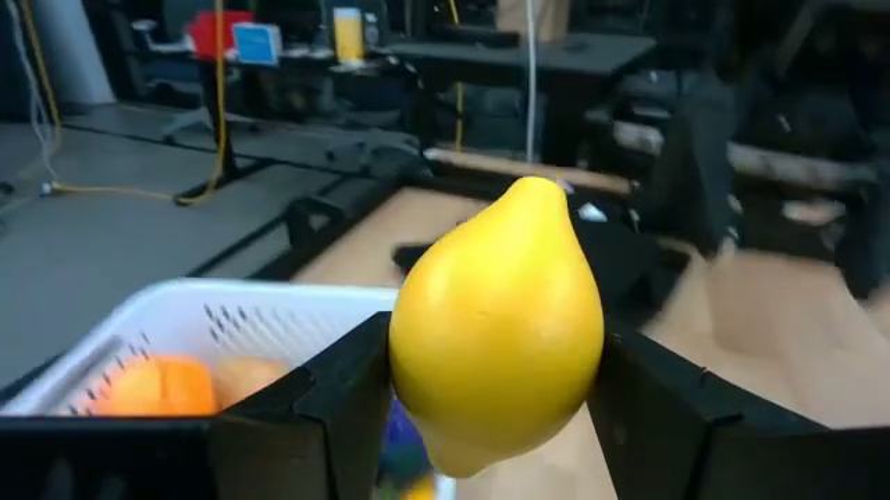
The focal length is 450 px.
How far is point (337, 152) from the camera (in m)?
3.14
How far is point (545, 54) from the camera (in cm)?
87.1
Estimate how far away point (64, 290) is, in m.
1.72
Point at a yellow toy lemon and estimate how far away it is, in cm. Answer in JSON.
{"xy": [495, 325], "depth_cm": 7.2}
